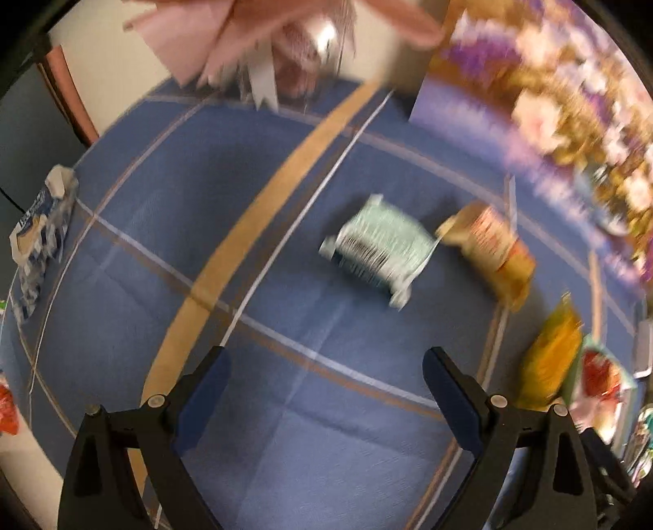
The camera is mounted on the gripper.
> Spin the picture half a turn in its own plane. Which side of the green snack packet at column 382, row 245 is the yellow packet at column 484, row 238 on then, right or left?
Options: left | right
left
> Putting the yellow packet at column 484, row 238 and the green snack packet at column 382, row 245 in a lunchbox without changing their sideways order in the image, on which side does the green snack packet at column 382, row 245 end up: right or left?
Options: left | right
left
